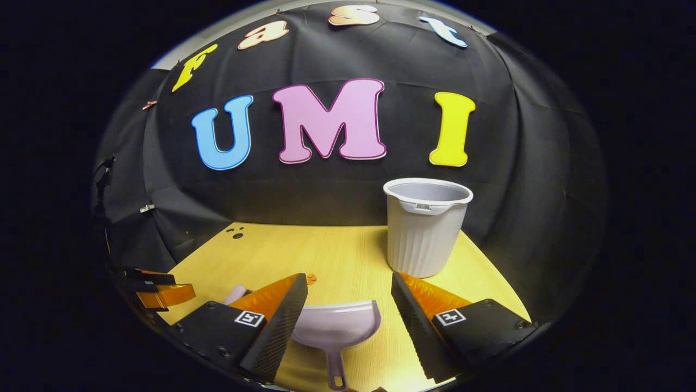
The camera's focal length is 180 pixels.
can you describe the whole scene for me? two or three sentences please a fisheye view looks over a light wooden tabletop with a dustpan lying near the front and a pale grey bin standing toward the back right. two dark gripper fingers with orange parts and square markers reach in from the bottom. behind the table, colourful letters spelling 'fast umi' are stuck on a black cloth backdrop.
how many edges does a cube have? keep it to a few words it has twelve edges
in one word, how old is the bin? unknown
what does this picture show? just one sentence it's a wide-angle view from a gripper working over a wooden table with cleaning items on it, in front of a black backdrop with big colourful letters.
Need depth of pixel (256, 265) from the camera. Use cm. Number only. 47.5
